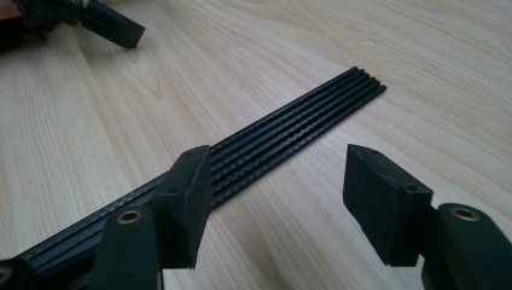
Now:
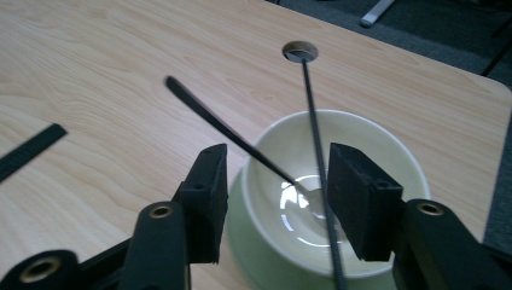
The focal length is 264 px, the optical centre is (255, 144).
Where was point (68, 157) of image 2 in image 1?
[396, 126]
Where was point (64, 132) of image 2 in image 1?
[375, 82]
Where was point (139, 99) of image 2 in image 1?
[483, 56]
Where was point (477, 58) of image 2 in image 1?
out of view
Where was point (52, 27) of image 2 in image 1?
out of view
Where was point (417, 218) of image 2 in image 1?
on the gripper
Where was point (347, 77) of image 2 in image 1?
out of view
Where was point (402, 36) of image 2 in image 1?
out of view
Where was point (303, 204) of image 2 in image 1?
out of view
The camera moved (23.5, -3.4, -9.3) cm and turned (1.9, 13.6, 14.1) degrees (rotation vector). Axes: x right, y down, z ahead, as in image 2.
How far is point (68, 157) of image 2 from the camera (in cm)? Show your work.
Same point in image 1: (396, 126)
Lens distortion: small
Without the rotation = (396, 126) rotated by (-1.9, -13.6, -14.1) degrees = (317, 112)
Parallax in x = 317 - 68 = 249 px
Pixels from centre = 317 - 255 = 62 px
Depth = (focal length * move right - pixels from centre * move ahead) / parallax = (264 * 23.5 - 62 * (-9.3)) / 249 = (6204 - (-576.6)) / 249 = 6780.6 / 249 = 27.2 cm
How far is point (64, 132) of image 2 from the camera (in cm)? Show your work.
Same point in image 1: (375, 82)
Lens distortion: small
Without the rotation = (375, 82) rotated by (-1.9, -13.6, -14.1) degrees = (290, 77)
Parallax in x = 290 - 64 = 226 px
Pixels from centre = 290 - 255 = 35 px
Depth = (focal length * move right - pixels from centre * move ahead) / parallax = (264 * 23.5 - 35 * (-9.3)) / 226 = (6204 - (-325.5)) / 226 = 6529.5 / 226 = 28.9 cm
